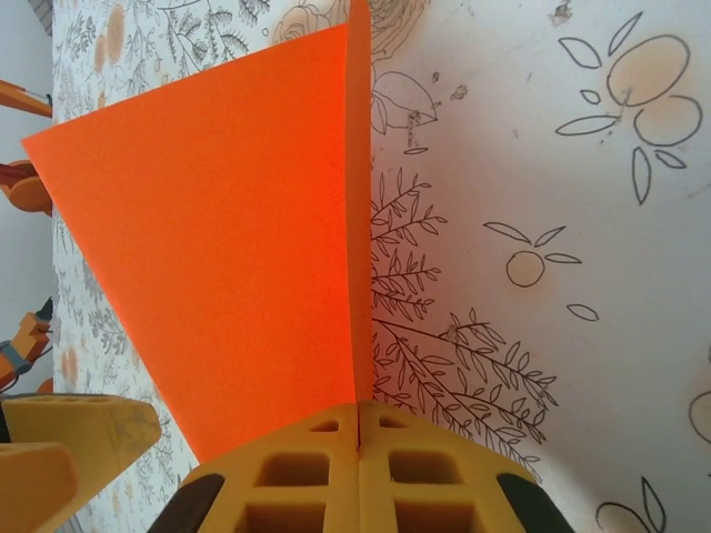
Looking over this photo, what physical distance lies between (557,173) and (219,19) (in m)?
0.17

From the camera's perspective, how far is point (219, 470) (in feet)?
0.21

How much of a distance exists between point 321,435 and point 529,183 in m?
0.07

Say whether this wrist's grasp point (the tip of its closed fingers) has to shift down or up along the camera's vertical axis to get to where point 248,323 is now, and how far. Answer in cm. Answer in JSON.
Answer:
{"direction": "up", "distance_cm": 1.9}

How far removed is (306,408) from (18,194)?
56.3cm

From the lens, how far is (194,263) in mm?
114

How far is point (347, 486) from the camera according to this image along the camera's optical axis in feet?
0.20

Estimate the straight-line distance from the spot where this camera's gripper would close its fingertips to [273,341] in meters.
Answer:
0.04

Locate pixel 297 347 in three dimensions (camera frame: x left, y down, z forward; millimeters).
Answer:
(16, 21, 116)

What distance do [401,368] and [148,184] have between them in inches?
3.26

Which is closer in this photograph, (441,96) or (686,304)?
(686,304)

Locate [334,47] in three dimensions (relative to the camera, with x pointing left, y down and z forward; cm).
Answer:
(0.5, -5.1, 10.2)

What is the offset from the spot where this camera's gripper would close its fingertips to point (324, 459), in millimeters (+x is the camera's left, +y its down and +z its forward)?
(6, -3, -22)

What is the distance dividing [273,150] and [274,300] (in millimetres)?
38

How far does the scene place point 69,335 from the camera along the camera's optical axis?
42.9 centimetres

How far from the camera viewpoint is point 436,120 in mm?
111

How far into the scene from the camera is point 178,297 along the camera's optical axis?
117 millimetres

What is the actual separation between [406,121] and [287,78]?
0.110 feet

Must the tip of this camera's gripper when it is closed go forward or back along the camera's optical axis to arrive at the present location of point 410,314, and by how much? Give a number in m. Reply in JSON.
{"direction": "forward", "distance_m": 0.025}

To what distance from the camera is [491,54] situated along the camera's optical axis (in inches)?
3.91

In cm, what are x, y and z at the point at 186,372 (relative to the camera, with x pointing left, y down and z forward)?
(4.7, 3.0, 12.1)

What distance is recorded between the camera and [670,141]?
0.248 feet

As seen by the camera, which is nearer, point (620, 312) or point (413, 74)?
point (620, 312)

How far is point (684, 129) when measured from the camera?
2.91 inches

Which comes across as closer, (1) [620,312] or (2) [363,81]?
(1) [620,312]
